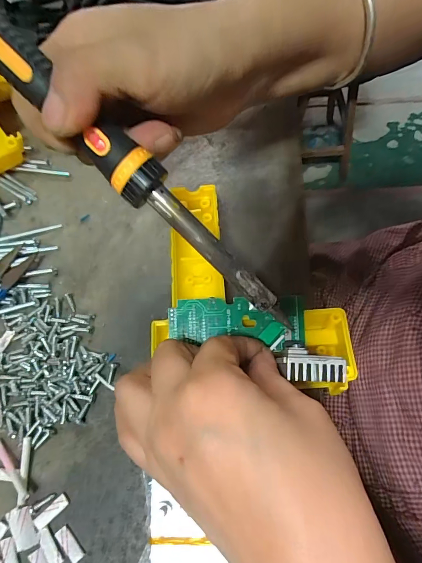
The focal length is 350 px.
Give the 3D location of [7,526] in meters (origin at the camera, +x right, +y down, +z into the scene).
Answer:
(-0.112, 0.136, 0.178)

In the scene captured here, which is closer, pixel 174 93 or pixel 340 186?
pixel 174 93

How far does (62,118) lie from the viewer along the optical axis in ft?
0.522

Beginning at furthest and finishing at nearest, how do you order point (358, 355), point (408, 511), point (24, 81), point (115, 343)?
point (358, 355) > point (408, 511) > point (115, 343) > point (24, 81)

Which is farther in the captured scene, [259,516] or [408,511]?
[408,511]

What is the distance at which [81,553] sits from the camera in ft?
0.555

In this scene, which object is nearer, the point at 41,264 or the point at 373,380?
the point at 41,264

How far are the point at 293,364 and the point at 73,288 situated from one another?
0.171 m

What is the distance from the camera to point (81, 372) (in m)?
0.219

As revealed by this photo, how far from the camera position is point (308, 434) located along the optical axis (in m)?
0.122

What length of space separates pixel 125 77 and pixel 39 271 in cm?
15.8

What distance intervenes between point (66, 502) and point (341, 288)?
346mm

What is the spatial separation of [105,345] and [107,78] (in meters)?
0.150

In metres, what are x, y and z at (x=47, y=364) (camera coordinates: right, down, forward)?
(-0.105, 0.056, 0.222)

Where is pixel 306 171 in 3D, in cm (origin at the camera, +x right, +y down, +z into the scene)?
(39.0, -42.3, 146.4)

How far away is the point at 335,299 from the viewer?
40.5 centimetres

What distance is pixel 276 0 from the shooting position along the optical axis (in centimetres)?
19.4

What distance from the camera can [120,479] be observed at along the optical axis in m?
0.188

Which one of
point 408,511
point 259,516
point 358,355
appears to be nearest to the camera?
point 259,516

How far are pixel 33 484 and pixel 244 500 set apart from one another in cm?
14.8

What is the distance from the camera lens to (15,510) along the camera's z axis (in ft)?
0.594

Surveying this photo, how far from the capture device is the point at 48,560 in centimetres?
16.8

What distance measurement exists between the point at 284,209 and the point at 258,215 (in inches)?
0.85
